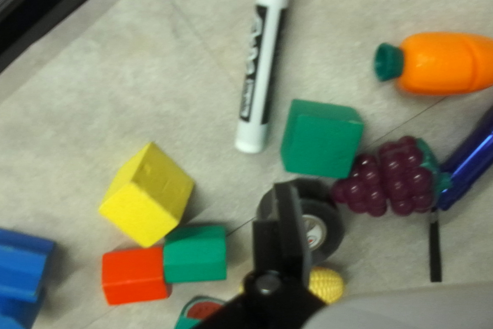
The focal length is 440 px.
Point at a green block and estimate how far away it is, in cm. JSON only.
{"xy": [323, 132], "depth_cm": 25.5}
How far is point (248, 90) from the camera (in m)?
0.250
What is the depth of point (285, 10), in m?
0.232
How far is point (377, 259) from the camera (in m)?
0.351
